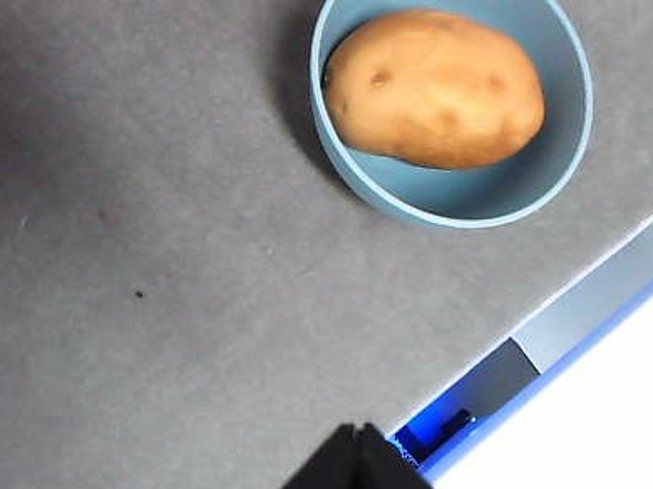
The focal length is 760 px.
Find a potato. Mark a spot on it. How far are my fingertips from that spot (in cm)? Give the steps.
Where the fingertips would meet: pixel (361, 478), depth ≈ 12.3 cm
Potato: pixel (427, 86), depth ≈ 29.6 cm
Ahead = object depth - fingertip depth = 29.6 - 12.3 = 17.3 cm
Right of the fingertips ≈ 2.7 cm
Down from the fingertips ≈ -11.1 cm
Distance = √(ahead² + right² + down²) = √(17.3² + 2.7² + (-11.1)²) = 20.7 cm
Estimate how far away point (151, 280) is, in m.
0.32
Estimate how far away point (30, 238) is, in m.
0.30
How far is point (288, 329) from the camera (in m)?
0.33
